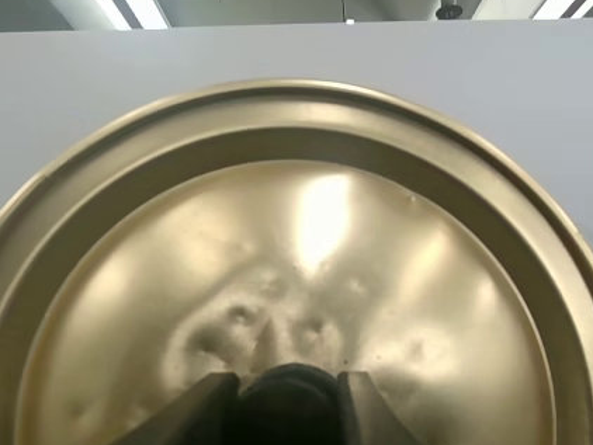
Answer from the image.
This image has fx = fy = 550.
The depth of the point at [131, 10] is 292.7cm.
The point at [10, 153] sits 44.0cm from the camera.
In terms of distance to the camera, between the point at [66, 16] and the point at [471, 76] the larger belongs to the point at [66, 16].
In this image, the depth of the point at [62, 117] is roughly 44.5cm.
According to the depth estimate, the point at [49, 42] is 46.3cm from the camera.
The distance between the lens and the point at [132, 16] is 294.1cm.
